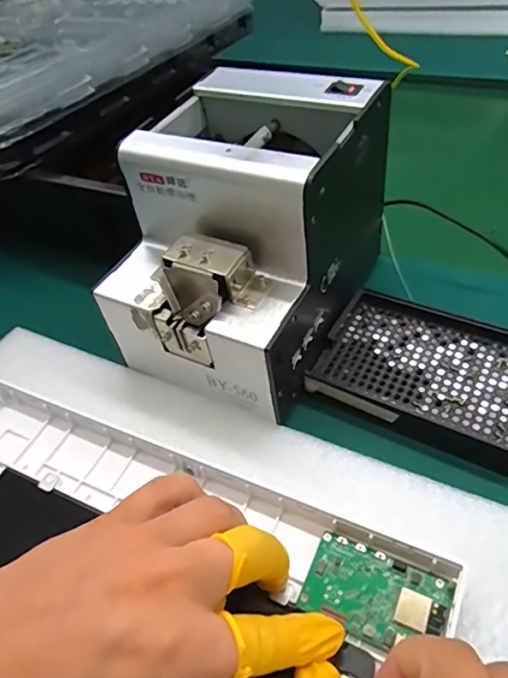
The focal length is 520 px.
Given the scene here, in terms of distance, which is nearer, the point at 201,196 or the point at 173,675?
the point at 173,675

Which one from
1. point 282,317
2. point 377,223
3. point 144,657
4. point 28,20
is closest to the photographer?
point 144,657

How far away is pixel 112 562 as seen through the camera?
0.667 ft

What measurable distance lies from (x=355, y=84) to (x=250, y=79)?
76 millimetres

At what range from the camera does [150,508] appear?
0.23m

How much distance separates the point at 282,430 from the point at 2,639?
18.1 centimetres

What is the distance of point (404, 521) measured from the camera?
26.9 cm

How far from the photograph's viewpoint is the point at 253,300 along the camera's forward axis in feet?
0.96

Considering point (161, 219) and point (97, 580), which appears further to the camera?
point (161, 219)

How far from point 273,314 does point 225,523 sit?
115 mm

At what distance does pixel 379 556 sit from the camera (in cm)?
25.4

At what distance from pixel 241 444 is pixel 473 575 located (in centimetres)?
14.2

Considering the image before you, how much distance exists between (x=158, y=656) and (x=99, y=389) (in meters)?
0.21

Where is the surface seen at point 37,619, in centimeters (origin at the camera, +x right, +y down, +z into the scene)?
(-7.8, 10.1, 18.6)

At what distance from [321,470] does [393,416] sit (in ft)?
0.18

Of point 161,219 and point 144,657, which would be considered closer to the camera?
point 144,657

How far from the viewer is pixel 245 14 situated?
26.86 inches

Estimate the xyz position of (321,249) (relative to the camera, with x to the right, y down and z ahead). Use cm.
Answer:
(3.9, -5.2, 29.8)

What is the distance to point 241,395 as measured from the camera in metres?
0.32

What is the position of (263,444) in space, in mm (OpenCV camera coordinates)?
(6, 65, 315)

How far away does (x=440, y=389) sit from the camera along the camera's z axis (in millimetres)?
318

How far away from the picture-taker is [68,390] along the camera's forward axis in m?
0.36

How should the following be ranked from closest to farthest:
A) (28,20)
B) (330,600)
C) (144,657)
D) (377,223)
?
(144,657) → (330,600) → (377,223) → (28,20)
